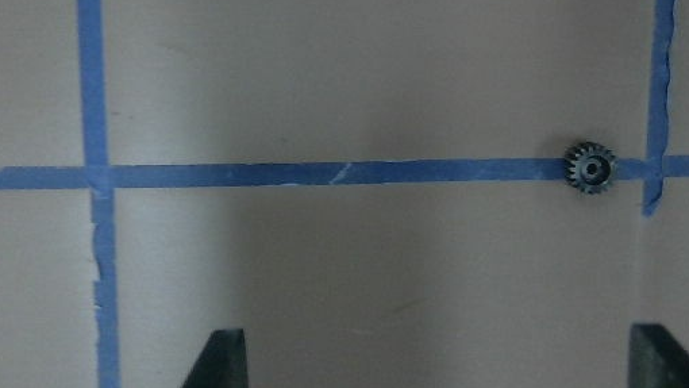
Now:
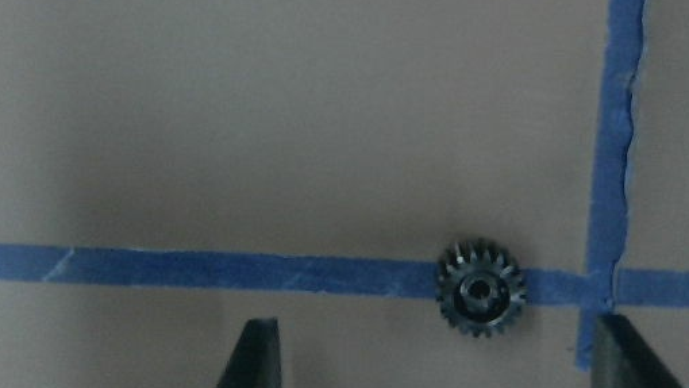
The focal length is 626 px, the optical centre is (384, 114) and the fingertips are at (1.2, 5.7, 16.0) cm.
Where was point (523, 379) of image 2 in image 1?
[612, 225]
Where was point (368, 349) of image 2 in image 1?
[524, 213]
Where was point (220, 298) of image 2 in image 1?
[436, 187]
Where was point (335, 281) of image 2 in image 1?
[504, 173]
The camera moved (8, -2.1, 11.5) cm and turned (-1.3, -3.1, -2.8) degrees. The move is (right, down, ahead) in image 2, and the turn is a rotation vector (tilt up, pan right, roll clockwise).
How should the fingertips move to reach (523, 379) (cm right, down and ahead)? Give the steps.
Same point in image 1: (612, 225)
Lens distortion: small
Corrected for the turn = (612, 225) rotated by (1.3, 3.1, 2.8) degrees = (645, 225)
Shift in y = 225 - 379 = -154 px
Pixels from centre = 225 - 114 = 111 px
Depth = (focal length * move down - pixels from centre * move ahead) / shift = (626 * (-2.1) - 111 * 11.5) / (-154) = (-1314.6 - 1276.5) / (-154) = -2591.1 / (-154) = 16.8 cm
Right of the camera = (x - centre x) * depth / focal length = (523 - 384) * 16.8 / 626 = 3.7 cm
Down from the camera = (y - centre y) * depth / focal length = (379 - 114) * 16.8 / 626 = 7.1 cm
Offset = (right, down, depth) - fingertips = (3.7, 7.1, 16.8) - (1.2, 5.7, 16.0) = (2.5, 1.4, 0.8) cm
If I closed now, would that point be between the fingertips? maybe
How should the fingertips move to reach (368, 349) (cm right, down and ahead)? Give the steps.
Same point in image 1: (524, 213)
Lens distortion: small
Corrected for the turn = (524, 213) rotated by (1.3, 3.1, 2.8) degrees = (555, 207)
Shift in x = 555 - 368 = 187 px
Pixels from centre = 555 - 384 = 171 px
Depth = (focal length * move right - pixels from centre * move ahead) / shift = (626 * 8 - 171 * 11.5) / 187 = (5008 - 1966.5) / 187 = 3041.5 / 187 = 16.3 cm
Right of the camera = (x - centre x) * depth / focal length = (368 - 384) * 16.3 / 626 = -0.4 cm
Down from the camera = (y - centre y) * depth / focal length = (349 - 114) * 16.3 / 626 = 6.1 cm
Offset = (right, down, depth) - fingertips = (-0.4, 6.1, 16.3) - (1.2, 5.7, 16.0) = (-1.6, 0.4, 0.3) cm
If I closed now, would that point be between the fingertips? yes
